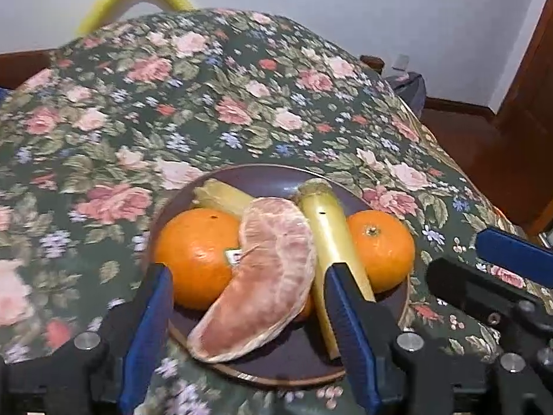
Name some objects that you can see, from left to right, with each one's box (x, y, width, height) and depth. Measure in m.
- dark round plate: [151, 164, 257, 225]; 0.206 m
- orange fruit: [152, 208, 88, 103]; 0.203 m
- peeled pomelo segment: [188, 198, 127, 165]; 0.189 m
- orange fruit: [347, 210, 68, 83]; 0.228 m

